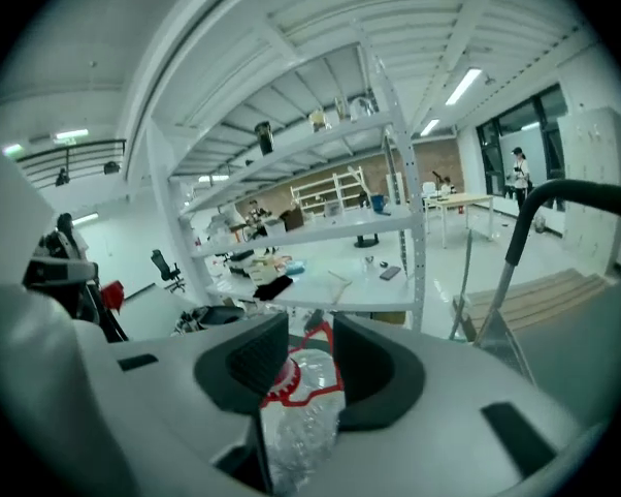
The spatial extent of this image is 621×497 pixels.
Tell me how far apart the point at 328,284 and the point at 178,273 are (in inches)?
166.67

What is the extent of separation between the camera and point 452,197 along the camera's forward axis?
2097mm

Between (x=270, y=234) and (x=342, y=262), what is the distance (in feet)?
2.258

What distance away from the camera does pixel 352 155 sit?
3.293 feet

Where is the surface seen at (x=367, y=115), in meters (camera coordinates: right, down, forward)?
(0.236, -0.541, 0.491)

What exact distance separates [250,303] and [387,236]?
3.171m

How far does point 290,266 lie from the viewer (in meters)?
1.442

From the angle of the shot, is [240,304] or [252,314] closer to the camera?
[252,314]

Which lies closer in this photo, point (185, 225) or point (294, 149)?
point (294, 149)

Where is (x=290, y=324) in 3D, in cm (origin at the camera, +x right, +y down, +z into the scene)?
(-18.3, 70.2, 134.8)

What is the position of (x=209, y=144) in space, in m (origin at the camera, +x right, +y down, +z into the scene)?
(-0.820, -0.840, 0.979)

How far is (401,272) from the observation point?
3.092 feet

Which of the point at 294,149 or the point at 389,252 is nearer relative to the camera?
the point at 294,149

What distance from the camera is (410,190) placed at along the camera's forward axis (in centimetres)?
52.1

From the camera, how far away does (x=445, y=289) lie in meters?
1.397

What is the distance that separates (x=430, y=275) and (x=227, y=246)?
227.4cm

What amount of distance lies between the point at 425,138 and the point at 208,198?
5.945 metres

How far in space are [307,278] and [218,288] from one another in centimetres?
97.3

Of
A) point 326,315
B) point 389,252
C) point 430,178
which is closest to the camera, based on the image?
point 326,315

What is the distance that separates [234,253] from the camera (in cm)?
162.4

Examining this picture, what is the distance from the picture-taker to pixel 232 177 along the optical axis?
804mm

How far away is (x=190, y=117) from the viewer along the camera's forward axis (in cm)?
148.1

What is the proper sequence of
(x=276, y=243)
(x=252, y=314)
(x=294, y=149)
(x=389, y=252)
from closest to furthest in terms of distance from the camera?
1. (x=294, y=149)
2. (x=276, y=243)
3. (x=252, y=314)
4. (x=389, y=252)
